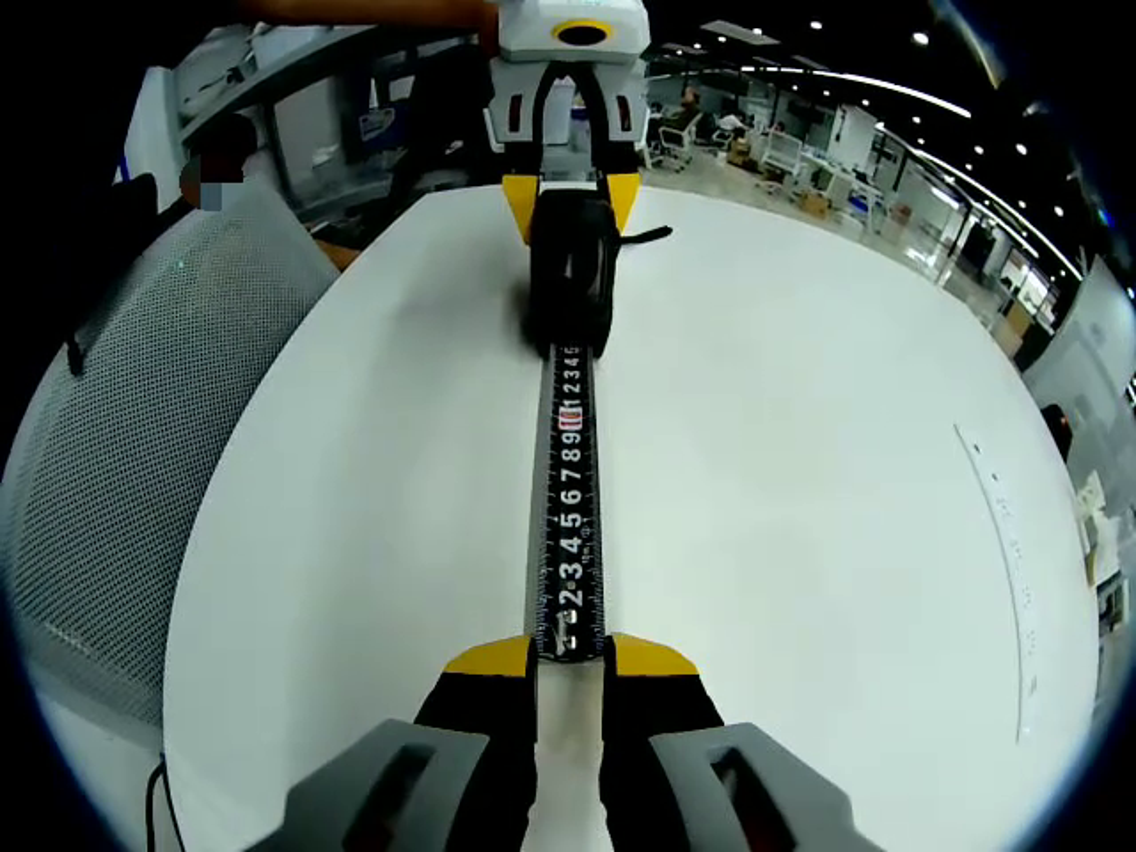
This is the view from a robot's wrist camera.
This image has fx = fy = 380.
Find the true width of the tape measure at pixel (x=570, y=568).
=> Around 2.1 cm
